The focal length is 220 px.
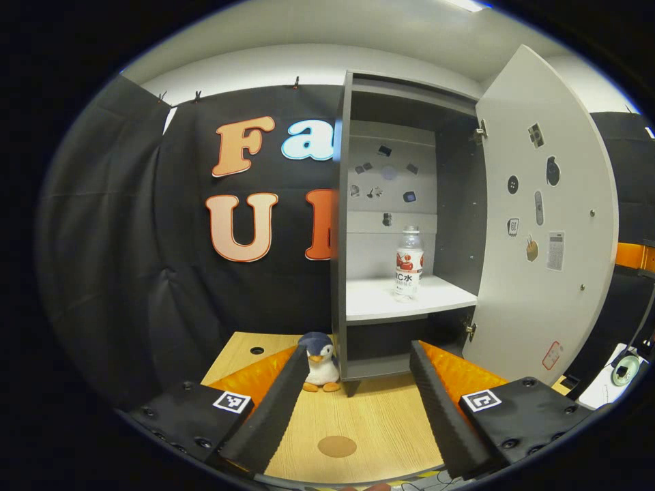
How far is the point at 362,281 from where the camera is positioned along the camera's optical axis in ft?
2.207

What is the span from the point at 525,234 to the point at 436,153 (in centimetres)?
53.0

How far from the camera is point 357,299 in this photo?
0.518 meters

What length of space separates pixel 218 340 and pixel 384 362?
87.7 centimetres

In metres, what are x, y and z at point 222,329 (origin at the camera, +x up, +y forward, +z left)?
(-0.468, 0.941, 0.547)

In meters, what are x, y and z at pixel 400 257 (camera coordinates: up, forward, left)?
(-0.032, 0.489, -0.169)

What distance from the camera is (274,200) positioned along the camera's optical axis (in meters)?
0.847

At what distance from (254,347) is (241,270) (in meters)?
0.368

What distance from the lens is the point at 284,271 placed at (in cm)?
87.4

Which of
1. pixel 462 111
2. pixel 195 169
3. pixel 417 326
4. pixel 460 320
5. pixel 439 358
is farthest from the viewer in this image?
pixel 195 169

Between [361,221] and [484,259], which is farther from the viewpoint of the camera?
[361,221]

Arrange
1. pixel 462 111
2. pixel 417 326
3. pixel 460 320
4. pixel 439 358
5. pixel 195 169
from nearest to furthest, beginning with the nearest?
1. pixel 439 358
2. pixel 462 111
3. pixel 460 320
4. pixel 417 326
5. pixel 195 169

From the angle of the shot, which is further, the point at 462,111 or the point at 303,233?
the point at 303,233

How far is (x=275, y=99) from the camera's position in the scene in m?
0.833

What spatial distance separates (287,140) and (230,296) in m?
0.819

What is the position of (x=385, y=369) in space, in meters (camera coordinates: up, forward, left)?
(-0.357, 0.453, -0.136)

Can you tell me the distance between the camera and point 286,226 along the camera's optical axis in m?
0.858

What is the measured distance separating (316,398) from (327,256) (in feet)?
1.919

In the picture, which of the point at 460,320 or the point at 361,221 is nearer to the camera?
the point at 460,320

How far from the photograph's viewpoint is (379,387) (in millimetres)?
525

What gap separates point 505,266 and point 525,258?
0.063 meters

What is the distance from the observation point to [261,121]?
2.753 ft

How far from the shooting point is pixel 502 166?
343 mm
